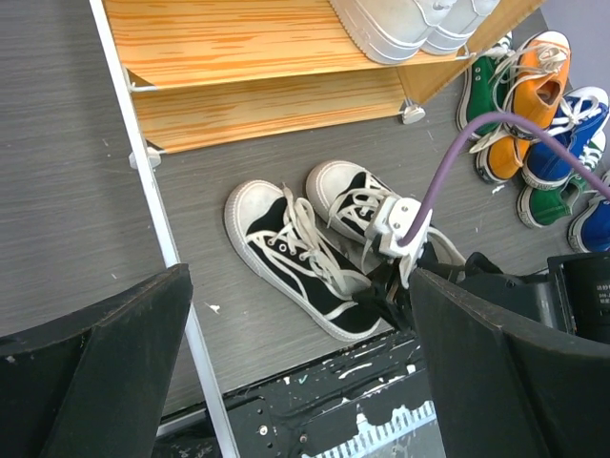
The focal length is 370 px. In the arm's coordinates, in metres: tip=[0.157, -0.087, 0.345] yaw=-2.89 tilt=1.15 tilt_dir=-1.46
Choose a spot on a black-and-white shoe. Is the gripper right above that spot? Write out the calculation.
Black-and-white shoe: at (276, 238)
Spot straight below the gripper: (223, 306)
Offset right in the image: about 0.056 m
Offset up in the image: about 0.082 m
Image right, in the arm's axes = (cos(yaw), sin(yaw)) = (cos(-2.89), sin(-2.89)) = (-0.969, -0.249)
Image up, in the arm's axes = (-sin(yaw), cos(yaw)) = (0.249, -0.969)
Move = offset right * image right + offset up * image up = 0.056 * (-0.969, -0.249) + 0.082 * (0.249, -0.969) = (-0.034, -0.093) m
Goal = tip + move = (0.157, -0.087) + (-0.034, -0.093) = (0.123, -0.180) m
Distance to move = sqrt((-0.034)^2 + (-0.093)^2) = 0.099 m
Lined up (within 0.02 m)? 0.099 >= 0.02, so no
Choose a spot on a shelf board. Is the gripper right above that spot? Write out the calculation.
Shelf board: at (174, 43)
Spot straight below the gripper: (223, 306)
Offset right in the image: about -0.074 m
Offset up in the image: about 0.235 m
Image right, in the arm's axes = (cos(yaw), sin(yaw)) = (cos(-2.89), sin(-2.89)) = (-0.969, -0.249)
Image up, in the arm's axes = (-sin(yaw), cos(yaw)) = (0.249, -0.969)
Move = offset right * image right + offset up * image up = -0.074 * (-0.969, -0.249) + 0.235 * (0.249, -0.969) = (0.130, -0.209) m
Goal = tip + move = (0.157, -0.087) + (0.130, -0.209) = (0.287, -0.296) m
Distance to move = sqrt(0.130^2 + (-0.209)^2) = 0.246 m
Lined up (within 0.02 m)? 0.246 >= 0.02, so no
